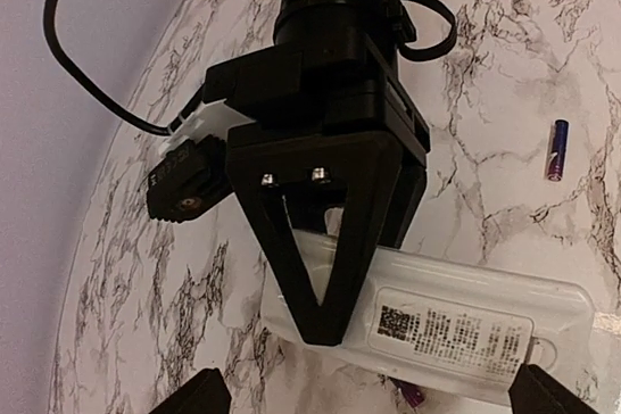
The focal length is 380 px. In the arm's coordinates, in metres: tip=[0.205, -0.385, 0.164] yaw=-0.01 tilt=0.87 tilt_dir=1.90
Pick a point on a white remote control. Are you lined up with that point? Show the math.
White remote control: at (472, 328)
Spot straight below the gripper: (412, 377)
Error right in the picture ≈ 0.024 m
Error up in the picture ≈ 0.017 m
Picture right, in the arm's axes = (cos(yaw), sin(yaw)) = (cos(-0.01), sin(-0.01)) = (1.000, -0.010)
Picture up, in the arm's axes = (-sin(yaw), cos(yaw)) = (0.010, 1.000)
Move = error right × picture right + error up × picture up = 0.024 × (1.000, -0.010) + 0.017 × (0.010, 1.000) = (0.024, 0.017) m
New position = tip + move = (0.205, -0.385) + (0.024, 0.017) = (0.229, -0.368) m
Distance to move = √(0.024² + 0.017²) = 0.029 m
Lined up (within 0.02 m)? 0.029 ≥ 0.02, so no
